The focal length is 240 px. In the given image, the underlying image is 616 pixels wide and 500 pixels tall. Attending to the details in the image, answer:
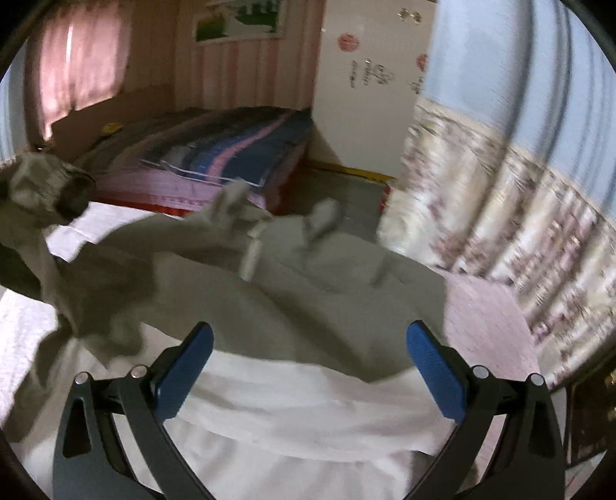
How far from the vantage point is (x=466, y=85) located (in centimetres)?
19.4

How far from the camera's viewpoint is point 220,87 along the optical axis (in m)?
2.367

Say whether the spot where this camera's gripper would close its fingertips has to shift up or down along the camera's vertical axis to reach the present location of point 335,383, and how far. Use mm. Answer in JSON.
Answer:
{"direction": "down", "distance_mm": 60}

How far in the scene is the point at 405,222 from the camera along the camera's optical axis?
1.266 feet

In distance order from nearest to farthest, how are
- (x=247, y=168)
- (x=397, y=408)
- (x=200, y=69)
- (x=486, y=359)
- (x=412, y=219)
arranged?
(x=397, y=408), (x=486, y=359), (x=412, y=219), (x=247, y=168), (x=200, y=69)

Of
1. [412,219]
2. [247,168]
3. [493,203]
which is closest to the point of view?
[493,203]

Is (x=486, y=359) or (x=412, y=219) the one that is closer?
(x=486, y=359)

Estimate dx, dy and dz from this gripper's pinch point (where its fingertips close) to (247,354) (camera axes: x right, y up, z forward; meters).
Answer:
(-0.045, -0.036, 0.024)

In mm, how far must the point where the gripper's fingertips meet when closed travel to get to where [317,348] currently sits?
60

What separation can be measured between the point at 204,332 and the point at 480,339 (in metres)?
0.328

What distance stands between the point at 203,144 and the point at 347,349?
1463mm

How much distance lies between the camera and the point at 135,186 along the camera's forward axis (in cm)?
119.4

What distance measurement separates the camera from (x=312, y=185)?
6.806 feet

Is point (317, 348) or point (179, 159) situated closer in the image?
point (317, 348)

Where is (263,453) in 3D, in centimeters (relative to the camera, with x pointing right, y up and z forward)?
(-3.6, -15.9, 13.4)

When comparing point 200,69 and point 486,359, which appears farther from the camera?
point 200,69

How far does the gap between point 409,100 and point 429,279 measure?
2.197 meters

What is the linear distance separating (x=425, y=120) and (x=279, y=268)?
0.981 ft

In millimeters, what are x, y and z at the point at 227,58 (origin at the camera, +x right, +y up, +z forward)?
(-1021, 2431, 2085)

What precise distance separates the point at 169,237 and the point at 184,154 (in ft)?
3.737

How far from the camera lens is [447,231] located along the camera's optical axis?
0.308 m

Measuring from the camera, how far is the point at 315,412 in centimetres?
15.0

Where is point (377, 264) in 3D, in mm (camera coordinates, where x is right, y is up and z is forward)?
(85, -15, 285)

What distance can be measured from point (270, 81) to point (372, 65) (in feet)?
4.299

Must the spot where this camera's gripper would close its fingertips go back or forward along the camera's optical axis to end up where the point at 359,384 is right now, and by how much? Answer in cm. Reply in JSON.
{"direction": "forward", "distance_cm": 3.3}

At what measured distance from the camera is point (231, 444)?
5.31 inches

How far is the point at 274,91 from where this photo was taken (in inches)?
93.46
